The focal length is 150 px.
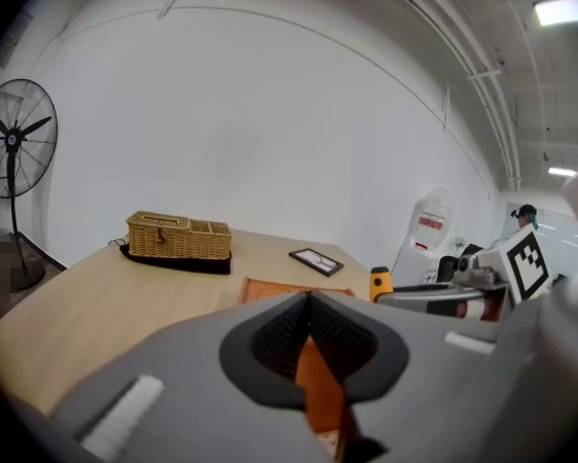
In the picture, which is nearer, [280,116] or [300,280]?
[300,280]

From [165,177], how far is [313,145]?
81.2 cm

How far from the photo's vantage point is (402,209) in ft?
3.30

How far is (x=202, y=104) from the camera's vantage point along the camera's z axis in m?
0.60

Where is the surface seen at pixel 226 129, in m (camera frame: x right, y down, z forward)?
(-0.324, -0.508, 0.663)

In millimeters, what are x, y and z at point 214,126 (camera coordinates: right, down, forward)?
(-389, -523, 647)

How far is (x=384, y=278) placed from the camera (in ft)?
0.47

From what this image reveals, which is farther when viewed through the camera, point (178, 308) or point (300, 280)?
point (300, 280)

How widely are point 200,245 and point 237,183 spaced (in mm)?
429

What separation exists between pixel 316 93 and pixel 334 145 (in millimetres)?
330

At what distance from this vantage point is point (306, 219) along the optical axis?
0.88m

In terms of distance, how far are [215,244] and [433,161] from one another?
1.70 meters

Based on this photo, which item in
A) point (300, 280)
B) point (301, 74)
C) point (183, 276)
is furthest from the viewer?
point (301, 74)

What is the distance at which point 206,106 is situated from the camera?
605 mm

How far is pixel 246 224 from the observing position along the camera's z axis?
824mm

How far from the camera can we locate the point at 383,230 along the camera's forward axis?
3.352ft

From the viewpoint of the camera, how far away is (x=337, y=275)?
22.75 inches
